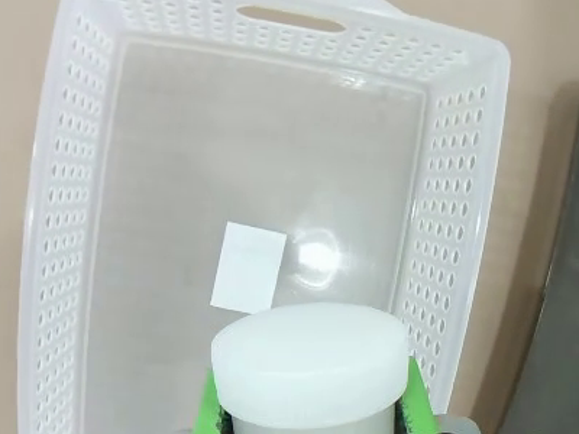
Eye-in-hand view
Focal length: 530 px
Question: How far back from the lens is the spot at x=524, y=58?
1. 12.2 inches
2. 26.5 inches
Answer: 1

Question: Looking at this photo, what's the depth of the spot at x=546, y=404?
1. 2.7 inches
2. 12.8 inches
3. 5.9 inches
4. 1.3 inches
Answer: 2

Question: The spot at x=565, y=31 and the spot at x=345, y=424: which one is nearer to the camera?
1. the spot at x=345, y=424
2. the spot at x=565, y=31
Answer: 1

